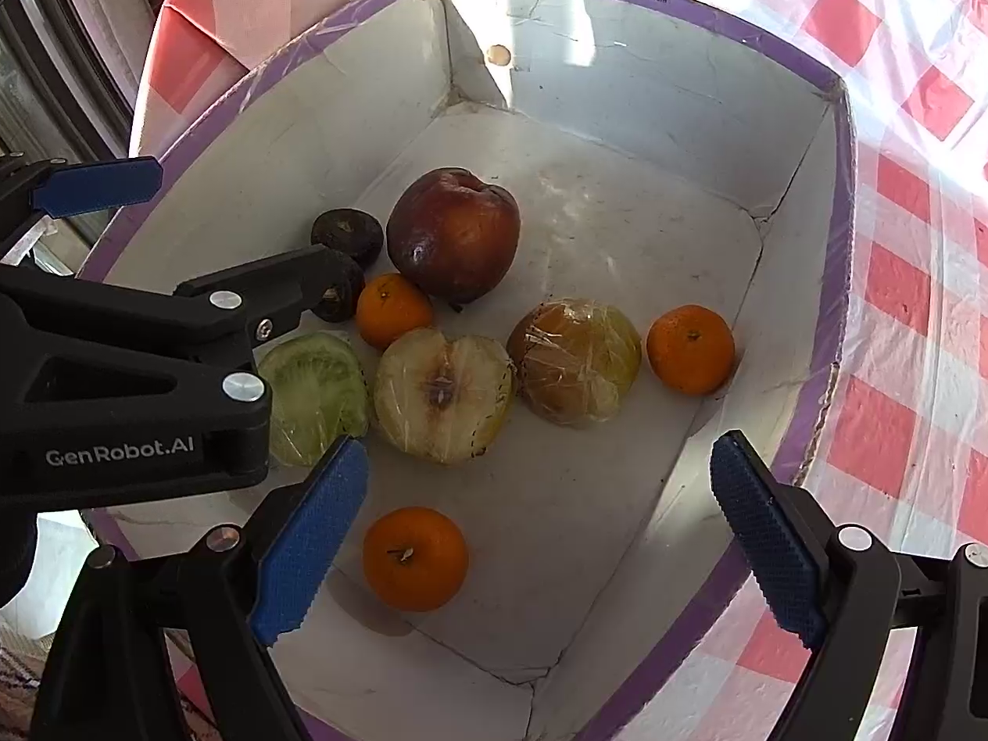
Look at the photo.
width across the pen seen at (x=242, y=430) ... not found
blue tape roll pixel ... no blue tape roll in this image
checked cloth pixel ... (x=953, y=263)
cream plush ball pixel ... can't see any cream plush ball
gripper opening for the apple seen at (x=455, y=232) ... 6.4 cm
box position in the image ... (x=836, y=232)
